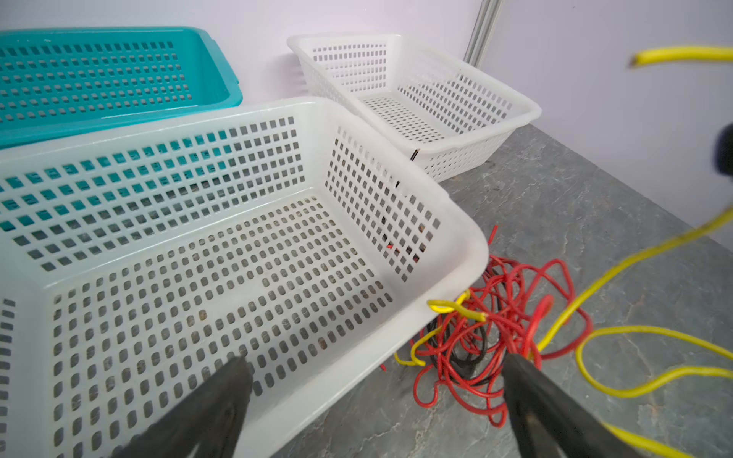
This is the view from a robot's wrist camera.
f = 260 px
teleop check: sideways distance from claw to the white basket at pixel (197, 242)?
A. 185 mm left B. 185 mm right
Answer:
A
